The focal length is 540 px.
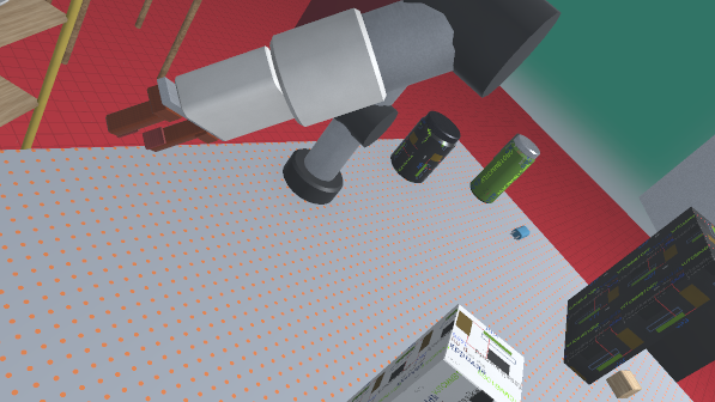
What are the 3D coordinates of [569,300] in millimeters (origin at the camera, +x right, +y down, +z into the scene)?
(406, 190, 1041)

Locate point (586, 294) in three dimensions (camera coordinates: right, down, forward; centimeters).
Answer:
(42.0, 17.1, 99.8)

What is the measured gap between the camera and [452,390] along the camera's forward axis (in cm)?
40.5

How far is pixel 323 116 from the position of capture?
34.2 centimetres

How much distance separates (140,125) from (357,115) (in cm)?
40.6

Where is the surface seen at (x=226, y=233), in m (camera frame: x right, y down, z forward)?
(-0.158, 0.039, 0.655)

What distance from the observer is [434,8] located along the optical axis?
0.32 metres

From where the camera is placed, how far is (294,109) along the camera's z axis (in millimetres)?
330

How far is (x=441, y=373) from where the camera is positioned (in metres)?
0.40

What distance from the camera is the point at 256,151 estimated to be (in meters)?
0.80

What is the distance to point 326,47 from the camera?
317 mm

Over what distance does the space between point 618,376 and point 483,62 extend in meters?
0.79

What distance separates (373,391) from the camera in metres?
0.49

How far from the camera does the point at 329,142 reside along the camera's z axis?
75.1 centimetres

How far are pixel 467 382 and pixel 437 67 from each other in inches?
8.89
